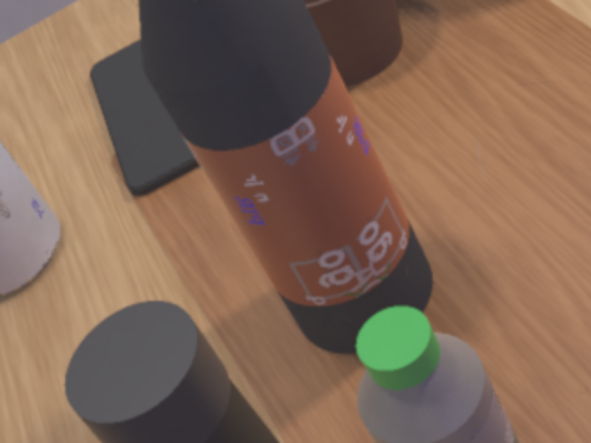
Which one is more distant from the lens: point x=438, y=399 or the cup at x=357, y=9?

the cup at x=357, y=9

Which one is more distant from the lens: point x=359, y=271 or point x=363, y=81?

point x=363, y=81

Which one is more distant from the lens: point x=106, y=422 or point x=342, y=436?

point x=342, y=436

